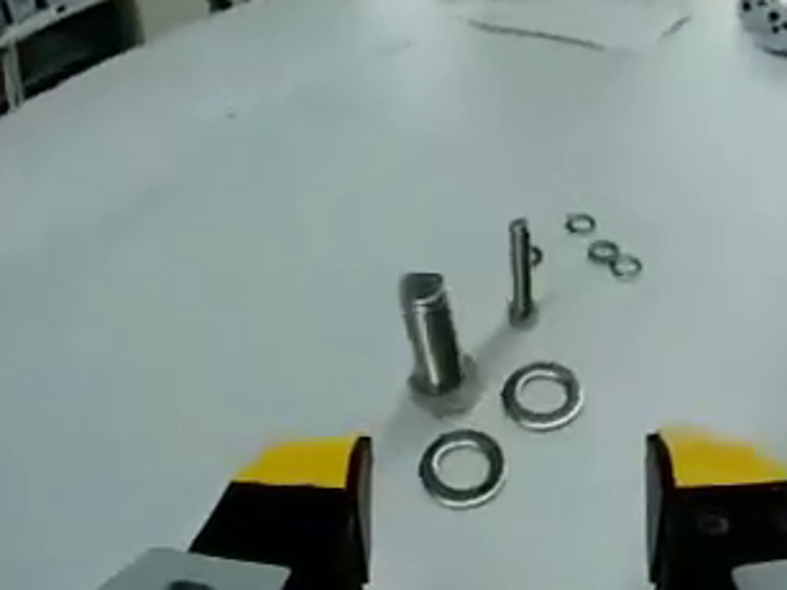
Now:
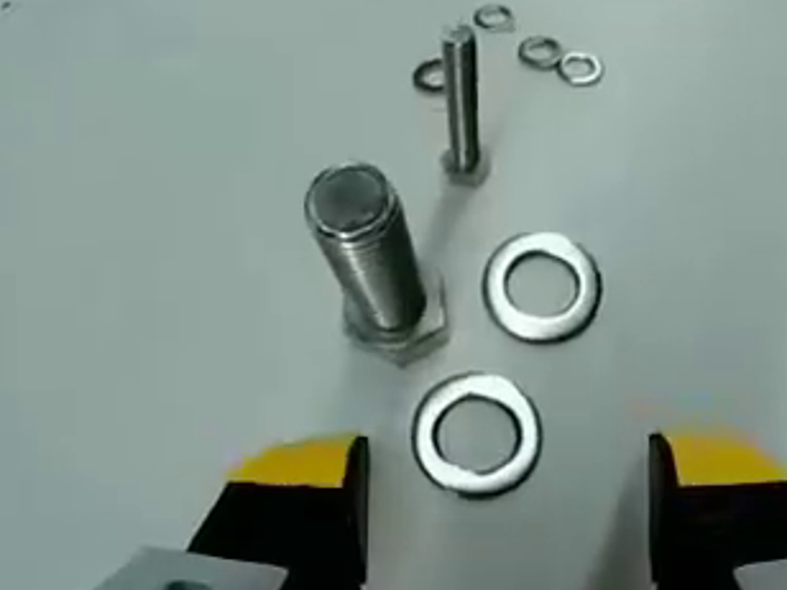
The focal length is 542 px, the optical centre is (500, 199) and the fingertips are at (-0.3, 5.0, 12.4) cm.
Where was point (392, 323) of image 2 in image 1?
[438, 384]
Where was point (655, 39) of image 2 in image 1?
[696, 254]
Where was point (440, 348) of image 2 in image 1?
[464, 414]
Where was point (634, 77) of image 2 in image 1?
[668, 282]
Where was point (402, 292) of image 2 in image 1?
[447, 365]
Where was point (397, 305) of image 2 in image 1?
[443, 374]
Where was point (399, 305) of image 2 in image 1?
[445, 374]
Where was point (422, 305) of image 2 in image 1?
[459, 381]
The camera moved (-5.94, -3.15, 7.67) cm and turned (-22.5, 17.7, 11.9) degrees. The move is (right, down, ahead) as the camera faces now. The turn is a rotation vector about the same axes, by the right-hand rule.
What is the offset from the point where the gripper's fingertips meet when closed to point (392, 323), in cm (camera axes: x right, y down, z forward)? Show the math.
Match in image 1: (438, 384)
Lens distortion: small
Without the rotation = (438, 384) rotated by (22.5, -17.7, -11.9) degrees = (284, 196)
Disparity in y = 196 − 323 = -127 px
Pixels from centre = 196 − 199 = -3 px
Depth = (focal length × move down − pixels from centre × move ahead) / disparity = (542 × (-3.15) − (-3) × 7.67) / (-127) = (-1707.3 − (-23.01)) / (-127) = -1684.29 / (-127) = 13.3 cm
Right of the camera = (x − centre x) × depth / focal length = (392 − 500) × 13.3 / 542 = -2.7 cm
Down from the camera = (y − centre y) × depth / focal length = (323 − 199) × 13.3 / 542 = 3.0 cm
From the fingertips = (right, down, depth) − fingertips = (-2.7, 3.0, 13.3) − (-0.3, 5.0, 12.4) = (-2.4, -2.0, 0.9) cm
Between the fingers? no
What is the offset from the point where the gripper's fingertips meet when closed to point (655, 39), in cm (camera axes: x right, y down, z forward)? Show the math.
Match in image 1: (696, 254)
Lens distortion: small
Without the rotation = (696, 254) rotated by (22.5, -17.7, -11.9) degrees = (509, 15)
Disparity in x = 509 − 655 = -146 px
Pixels from centre = 509 − 500 = 9 px
Depth = (focal length × move right − pixels from centre × move ahead) / disparity = (542 × (-5.94) − 9 × 7.67) / (-146) = (-3219.48 − 69.03) / (-146) = -3288.51 / (-146) = 22.5 cm
Right of the camera ≈ 6.9 cm
Down from the camera ≈ -7.1 cm
From the fingertips = (right, down, depth) − fingertips = (6.9, -7.1, 22.5) − (-0.3, 5.0, 12.4) = (7.2, -12.1, 10.1) cm
Between the fingers? no
